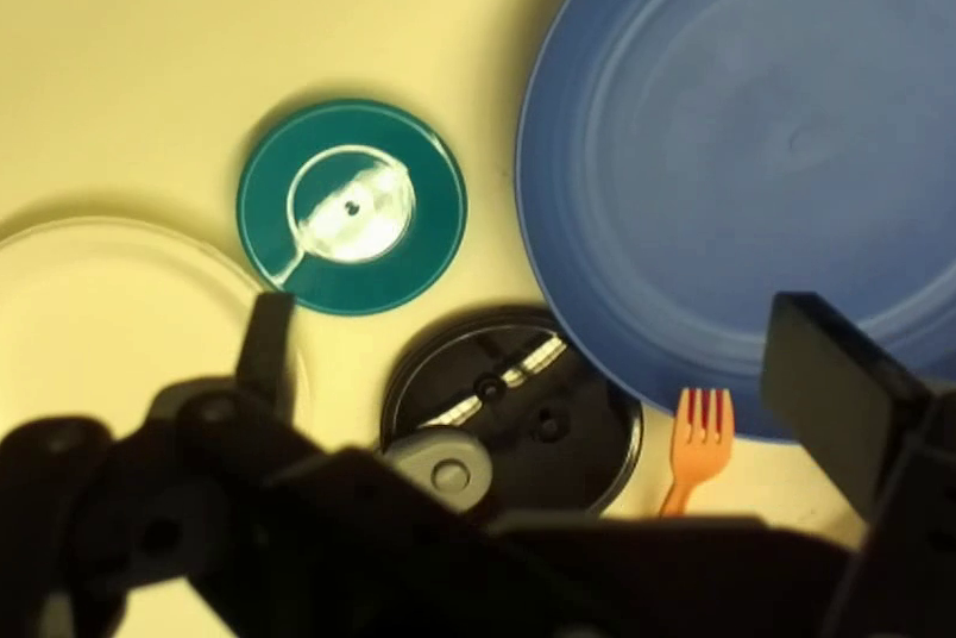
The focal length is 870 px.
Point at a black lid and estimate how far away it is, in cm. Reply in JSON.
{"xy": [494, 377], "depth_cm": 39.7}
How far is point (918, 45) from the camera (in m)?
0.360
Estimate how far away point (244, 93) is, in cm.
37.5
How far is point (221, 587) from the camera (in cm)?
11.3
